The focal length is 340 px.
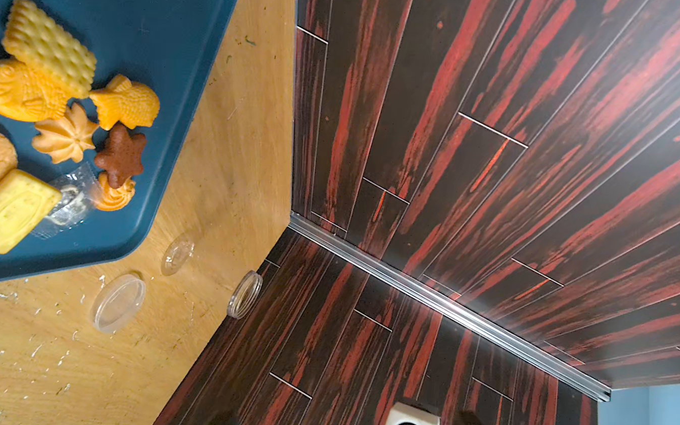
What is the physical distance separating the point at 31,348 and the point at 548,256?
0.74m

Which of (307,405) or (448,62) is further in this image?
(307,405)

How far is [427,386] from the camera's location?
79.4 cm

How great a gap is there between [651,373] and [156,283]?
38.73 inches

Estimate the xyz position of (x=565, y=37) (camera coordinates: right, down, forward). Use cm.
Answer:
(25.0, -18.0, 38.8)

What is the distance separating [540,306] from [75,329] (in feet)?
2.69

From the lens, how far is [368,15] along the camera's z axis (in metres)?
0.48

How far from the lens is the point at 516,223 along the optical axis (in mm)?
604

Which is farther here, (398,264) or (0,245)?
(398,264)

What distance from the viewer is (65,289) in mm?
314

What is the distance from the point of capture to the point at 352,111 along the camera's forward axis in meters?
0.60

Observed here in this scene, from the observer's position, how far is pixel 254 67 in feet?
1.49

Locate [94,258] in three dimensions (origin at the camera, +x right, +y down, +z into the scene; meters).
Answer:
(-0.237, 0.042, 0.324)

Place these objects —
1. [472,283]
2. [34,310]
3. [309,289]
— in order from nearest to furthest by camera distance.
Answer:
[34,310]
[472,283]
[309,289]

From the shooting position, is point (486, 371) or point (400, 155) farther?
point (486, 371)

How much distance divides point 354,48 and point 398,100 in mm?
100

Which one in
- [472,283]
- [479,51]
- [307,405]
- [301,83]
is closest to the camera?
[479,51]

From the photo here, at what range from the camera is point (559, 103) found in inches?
17.19

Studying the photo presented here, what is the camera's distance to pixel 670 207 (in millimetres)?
455

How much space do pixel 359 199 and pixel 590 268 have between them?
1.485 feet

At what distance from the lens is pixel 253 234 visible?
0.71 meters

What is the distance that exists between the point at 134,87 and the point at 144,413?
0.57 metres

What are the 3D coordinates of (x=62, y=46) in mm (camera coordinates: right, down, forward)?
(-172, -96, 216)
